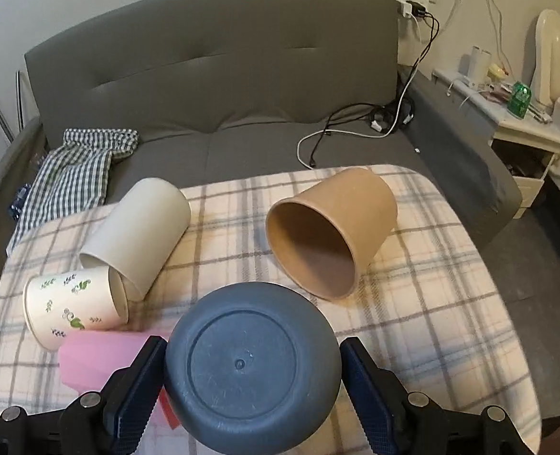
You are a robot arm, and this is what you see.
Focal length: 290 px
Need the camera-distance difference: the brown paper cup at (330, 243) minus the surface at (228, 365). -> ~192 mm
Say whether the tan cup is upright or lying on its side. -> lying on its side
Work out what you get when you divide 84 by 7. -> Dividing 84 by 7 gives 12.
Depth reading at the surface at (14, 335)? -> ~205 mm
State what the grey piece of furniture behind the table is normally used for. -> It is a sofa, normally used for sitting on.
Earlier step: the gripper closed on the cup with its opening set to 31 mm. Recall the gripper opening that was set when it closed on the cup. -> 31 mm
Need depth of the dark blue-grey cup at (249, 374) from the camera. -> ~85 mm
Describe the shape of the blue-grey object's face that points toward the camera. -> It is round, like a flat disc.
